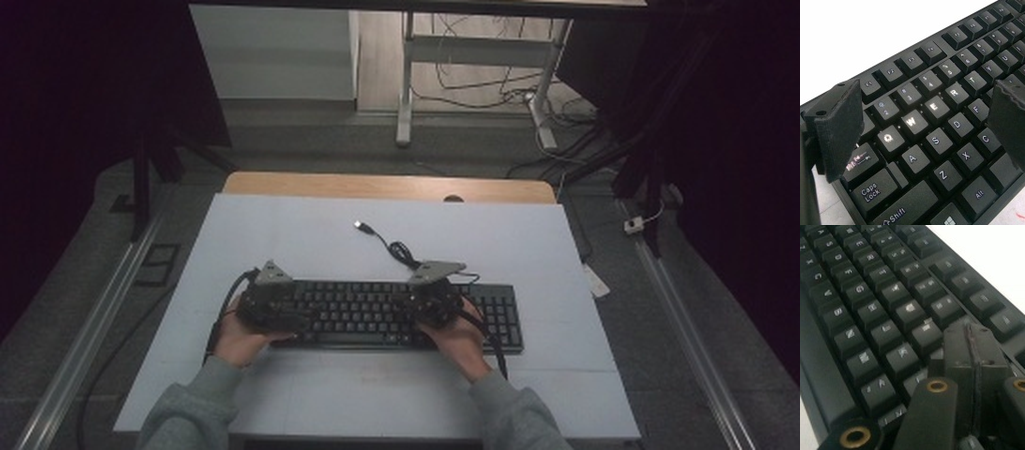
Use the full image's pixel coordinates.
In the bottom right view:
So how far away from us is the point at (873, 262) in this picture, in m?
I'd say 0.181 m.
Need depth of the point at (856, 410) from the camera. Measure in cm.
I'd say 12.8 cm.
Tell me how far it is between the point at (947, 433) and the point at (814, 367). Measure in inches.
I'd say 4.3 in.
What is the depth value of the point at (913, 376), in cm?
About 13.1 cm.
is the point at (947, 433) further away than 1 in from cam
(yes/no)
Yes.
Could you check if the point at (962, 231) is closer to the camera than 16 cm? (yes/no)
No.
